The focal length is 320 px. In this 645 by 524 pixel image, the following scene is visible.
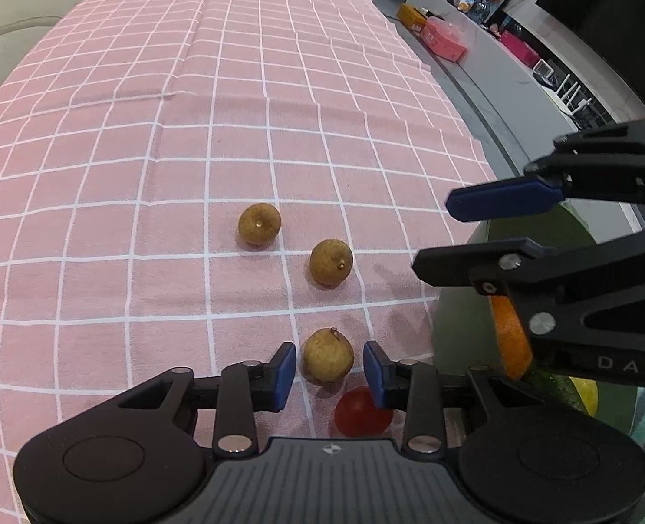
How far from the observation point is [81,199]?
6.62 inches

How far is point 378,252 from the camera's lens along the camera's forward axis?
8.67 inches

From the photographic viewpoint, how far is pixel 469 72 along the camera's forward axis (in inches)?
61.32

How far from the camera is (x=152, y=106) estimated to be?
22.1 centimetres

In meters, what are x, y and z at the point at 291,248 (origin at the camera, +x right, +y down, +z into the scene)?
(-0.019, -0.008, 0.201)

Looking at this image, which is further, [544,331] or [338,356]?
[338,356]

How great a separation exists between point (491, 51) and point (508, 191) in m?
1.91

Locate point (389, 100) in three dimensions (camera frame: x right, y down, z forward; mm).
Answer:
(74, -181, 325)

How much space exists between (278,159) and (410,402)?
0.20m

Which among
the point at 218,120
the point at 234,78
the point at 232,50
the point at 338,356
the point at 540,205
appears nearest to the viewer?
the point at 540,205

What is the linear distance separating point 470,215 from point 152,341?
0.565ft

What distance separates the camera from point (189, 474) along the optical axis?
4.5cm

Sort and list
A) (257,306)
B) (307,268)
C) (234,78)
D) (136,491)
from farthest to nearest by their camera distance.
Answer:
(234,78), (307,268), (257,306), (136,491)

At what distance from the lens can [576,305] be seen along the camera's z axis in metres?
0.06

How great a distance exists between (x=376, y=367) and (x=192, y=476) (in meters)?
0.09

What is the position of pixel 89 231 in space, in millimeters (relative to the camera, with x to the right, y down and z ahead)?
(-144, -20, 162)

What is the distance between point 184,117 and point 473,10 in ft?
7.33

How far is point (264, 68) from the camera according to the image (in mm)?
286

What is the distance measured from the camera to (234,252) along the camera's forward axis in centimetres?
18.7

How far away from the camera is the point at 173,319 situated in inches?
6.23

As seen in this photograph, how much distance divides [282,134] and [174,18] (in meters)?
0.28

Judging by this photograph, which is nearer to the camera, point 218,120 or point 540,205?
point 540,205
